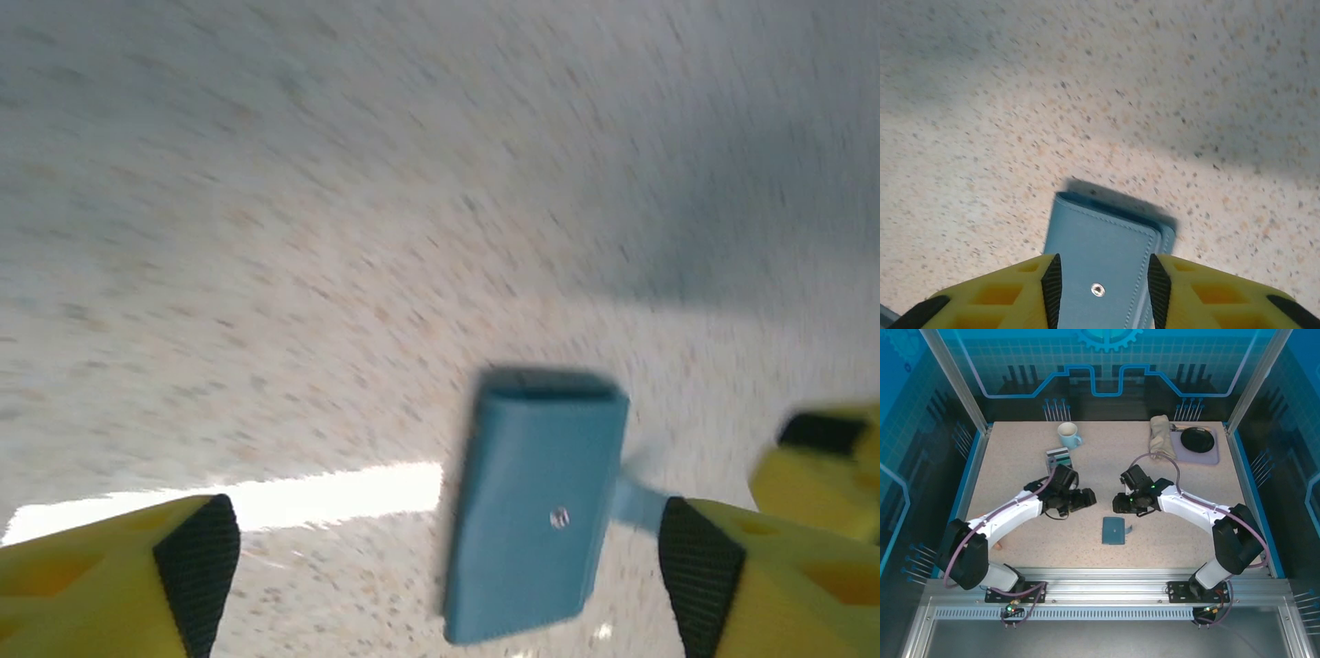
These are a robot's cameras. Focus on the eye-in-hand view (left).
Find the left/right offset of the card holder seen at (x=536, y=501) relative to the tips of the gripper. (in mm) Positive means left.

-37

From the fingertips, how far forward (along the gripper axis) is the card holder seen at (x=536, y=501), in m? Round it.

0.10

